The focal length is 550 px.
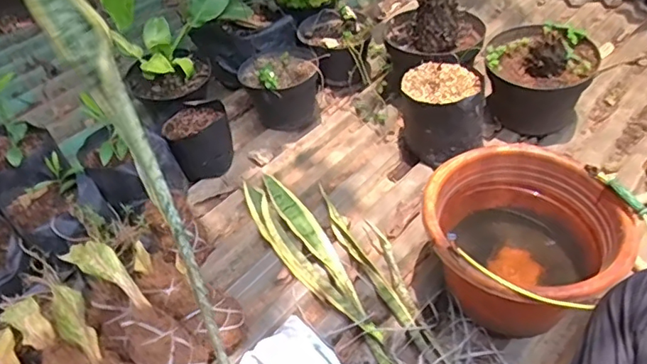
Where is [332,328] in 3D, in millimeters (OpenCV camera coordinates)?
(14, 228, 863)

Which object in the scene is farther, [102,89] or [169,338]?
[169,338]

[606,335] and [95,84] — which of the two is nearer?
[95,84]

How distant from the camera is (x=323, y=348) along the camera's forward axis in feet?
2.582

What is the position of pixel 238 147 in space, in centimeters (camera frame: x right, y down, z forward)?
(-18.9, -7.6, 122.2)

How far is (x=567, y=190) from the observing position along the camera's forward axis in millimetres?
824

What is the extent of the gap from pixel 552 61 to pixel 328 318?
650 millimetres

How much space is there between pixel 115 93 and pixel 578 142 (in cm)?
98.9

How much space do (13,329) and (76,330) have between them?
11.4cm

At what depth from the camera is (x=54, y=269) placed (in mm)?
856

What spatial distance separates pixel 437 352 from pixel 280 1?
2.944 ft

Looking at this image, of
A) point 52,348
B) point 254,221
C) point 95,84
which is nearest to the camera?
point 95,84

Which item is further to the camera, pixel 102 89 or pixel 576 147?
pixel 576 147

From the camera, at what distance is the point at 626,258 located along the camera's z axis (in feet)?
2.201

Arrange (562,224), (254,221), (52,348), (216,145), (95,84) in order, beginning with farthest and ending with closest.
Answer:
(216,145) > (254,221) > (562,224) > (52,348) > (95,84)

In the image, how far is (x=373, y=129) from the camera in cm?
116.9

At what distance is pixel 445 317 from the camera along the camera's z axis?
2.773ft

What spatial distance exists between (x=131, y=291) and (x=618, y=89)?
1100 mm

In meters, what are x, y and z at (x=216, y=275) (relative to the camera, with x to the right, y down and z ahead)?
(-0.184, 0.161, 0.952)

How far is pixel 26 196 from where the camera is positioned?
92.9 cm

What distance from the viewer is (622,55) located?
128.8cm

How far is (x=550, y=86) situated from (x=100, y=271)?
2.765 ft

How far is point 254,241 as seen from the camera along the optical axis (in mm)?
983
